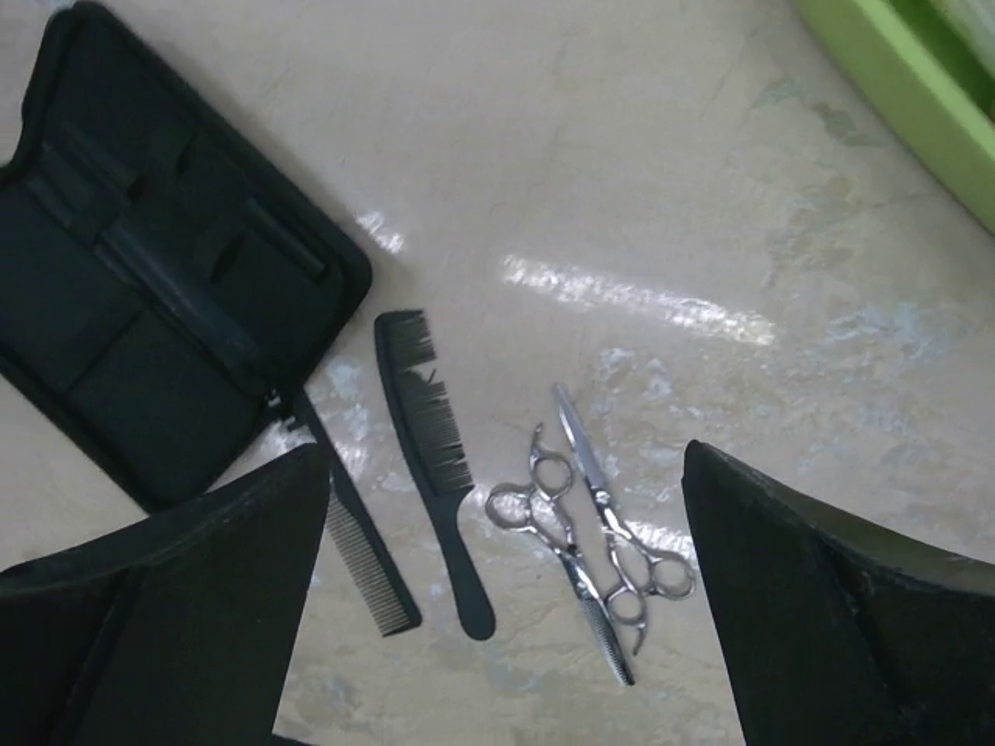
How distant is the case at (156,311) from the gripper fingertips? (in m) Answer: Approximately 0.306 metres.
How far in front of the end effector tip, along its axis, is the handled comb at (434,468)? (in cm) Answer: Approximately 11.3 centimetres.
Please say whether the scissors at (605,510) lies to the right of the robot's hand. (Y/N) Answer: Y.
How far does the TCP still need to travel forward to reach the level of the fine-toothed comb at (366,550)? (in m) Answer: Approximately 0.079 metres.
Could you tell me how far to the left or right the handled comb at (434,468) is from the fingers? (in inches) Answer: 1.7 inches to the left.
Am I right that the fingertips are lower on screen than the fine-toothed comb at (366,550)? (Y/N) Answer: N.
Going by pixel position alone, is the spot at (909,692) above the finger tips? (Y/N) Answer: N.
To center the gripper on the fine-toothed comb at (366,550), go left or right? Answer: Left.
